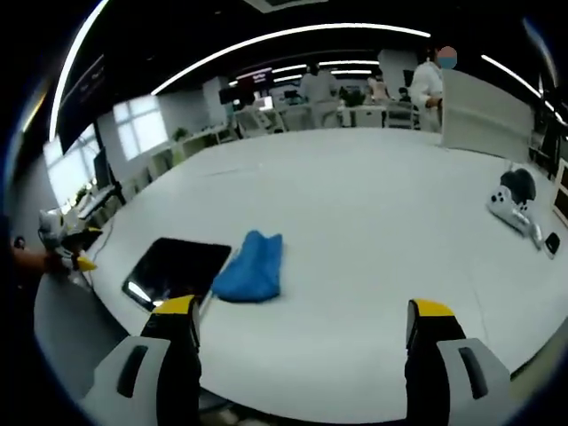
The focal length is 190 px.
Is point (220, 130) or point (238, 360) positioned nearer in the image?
point (238, 360)

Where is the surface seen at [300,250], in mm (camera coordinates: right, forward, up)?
(9, 271, -50)

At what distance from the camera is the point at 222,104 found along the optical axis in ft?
11.442

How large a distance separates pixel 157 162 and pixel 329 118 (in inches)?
167.33

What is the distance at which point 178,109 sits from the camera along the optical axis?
13.980 feet

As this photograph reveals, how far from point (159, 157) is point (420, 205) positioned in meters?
5.284

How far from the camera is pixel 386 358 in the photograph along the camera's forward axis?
0.126 m

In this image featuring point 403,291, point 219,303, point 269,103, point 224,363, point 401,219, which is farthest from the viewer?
point 269,103

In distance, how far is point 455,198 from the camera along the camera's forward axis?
307mm

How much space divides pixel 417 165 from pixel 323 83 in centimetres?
216.2

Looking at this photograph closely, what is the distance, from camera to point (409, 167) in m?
0.461

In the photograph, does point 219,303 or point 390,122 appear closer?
point 219,303

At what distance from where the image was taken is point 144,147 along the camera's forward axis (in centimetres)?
361.2

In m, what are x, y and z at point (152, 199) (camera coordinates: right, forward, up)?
(-0.585, 0.606, 0.070)

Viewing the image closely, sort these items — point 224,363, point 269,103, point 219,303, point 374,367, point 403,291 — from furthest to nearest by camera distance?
point 269,103 > point 219,303 > point 403,291 > point 224,363 > point 374,367

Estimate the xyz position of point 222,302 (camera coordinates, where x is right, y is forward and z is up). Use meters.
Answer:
(-0.093, 0.211, -0.111)

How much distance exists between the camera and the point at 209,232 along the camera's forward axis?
345 mm

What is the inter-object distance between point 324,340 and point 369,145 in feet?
2.280

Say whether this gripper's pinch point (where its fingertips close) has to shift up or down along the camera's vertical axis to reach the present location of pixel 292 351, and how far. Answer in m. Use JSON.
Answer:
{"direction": "down", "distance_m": 0.081}

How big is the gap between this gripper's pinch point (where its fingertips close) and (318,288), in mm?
93

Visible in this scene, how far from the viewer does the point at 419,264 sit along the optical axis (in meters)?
0.207

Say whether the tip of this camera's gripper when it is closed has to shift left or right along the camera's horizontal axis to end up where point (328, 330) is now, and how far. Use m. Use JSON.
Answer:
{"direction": "right", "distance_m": 0.024}

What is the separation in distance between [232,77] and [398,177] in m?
5.973

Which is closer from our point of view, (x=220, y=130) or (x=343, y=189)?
(x=343, y=189)

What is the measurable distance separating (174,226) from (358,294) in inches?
16.45

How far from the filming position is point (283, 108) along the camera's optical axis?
2394 millimetres

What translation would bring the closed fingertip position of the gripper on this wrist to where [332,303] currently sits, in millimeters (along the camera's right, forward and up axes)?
(31, 65, -44)
